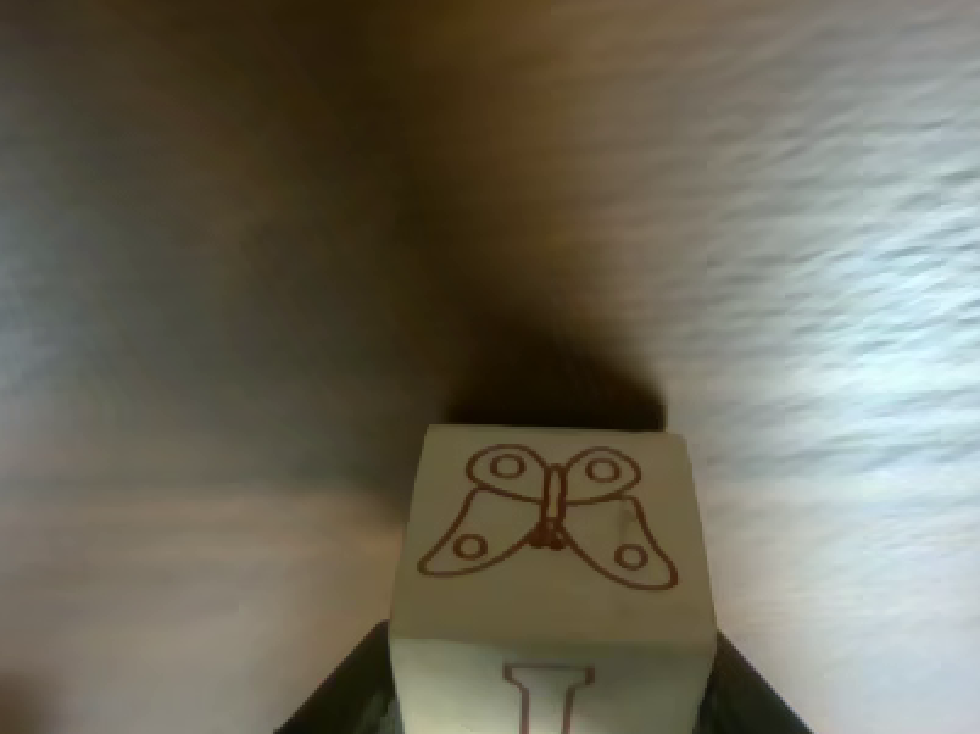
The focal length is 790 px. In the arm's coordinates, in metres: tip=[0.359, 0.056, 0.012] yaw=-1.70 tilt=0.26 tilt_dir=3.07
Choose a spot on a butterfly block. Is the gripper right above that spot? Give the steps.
Butterfly block: at (554, 635)
Where the gripper would land: (542, 663)
Gap right in the picture ≈ 0.001 m
Gap up in the picture ≈ 0.021 m
Picture right, in the arm's axes = (cos(yaw), sin(yaw)) = (cos(-1.70), sin(-1.70)) = (-0.129, -0.992)
Picture up, in the arm's axes = (-sin(yaw), cos(yaw)) = (0.992, -0.129)
Move = gap right × picture right + gap up × picture up = 0.001 × (-0.129, -0.992) + 0.021 × (0.992, -0.129) = (0.021, -0.004) m
Target = tip + move = (0.359, 0.056) + (0.021, -0.004) = (0.380, 0.052) m
Distance to move = √(0.021² + (-0.004)²) = 0.021 m
Lined up (within 0.02 m)? 0.021 ≥ 0.02, so no
